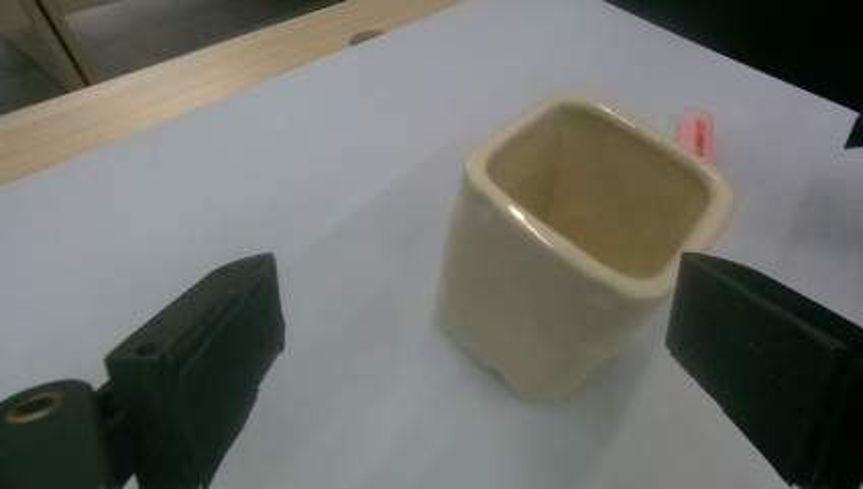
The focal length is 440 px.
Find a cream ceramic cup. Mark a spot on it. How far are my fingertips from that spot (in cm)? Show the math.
Where the fingertips would meet: at (472, 269), depth ≈ 11.2 cm
Cream ceramic cup: at (589, 198), depth ≈ 20.8 cm
Forward = object depth - fingertip depth = 20.8 - 11.2 = 9.6 cm
Right of the fingertips ≈ 6.5 cm
Down from the fingertips ≈ -2.8 cm
Straight-line distance = √(forward² + right² + down²) = √(9.6² + 6.5² + (-2.8)²) = 11.9 cm
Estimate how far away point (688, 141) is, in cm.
33.0
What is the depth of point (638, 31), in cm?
45.9
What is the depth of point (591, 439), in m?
0.20
